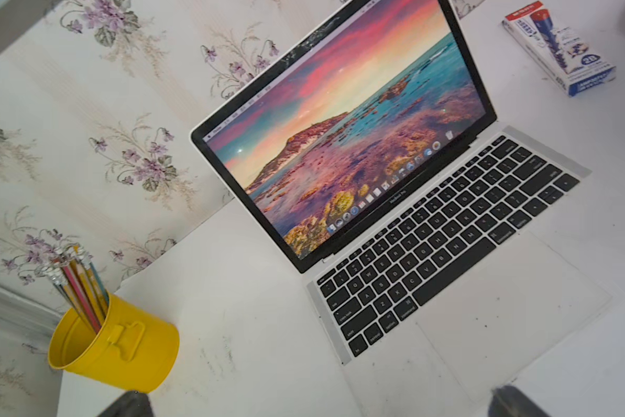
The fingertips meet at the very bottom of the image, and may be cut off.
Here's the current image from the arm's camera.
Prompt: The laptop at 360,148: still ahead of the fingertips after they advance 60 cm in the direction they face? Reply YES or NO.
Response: NO

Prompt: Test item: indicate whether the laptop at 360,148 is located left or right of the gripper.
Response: right

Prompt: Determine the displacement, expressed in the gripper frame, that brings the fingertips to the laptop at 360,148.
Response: right 4.4 cm, then down 4.0 cm, then forward 32.2 cm

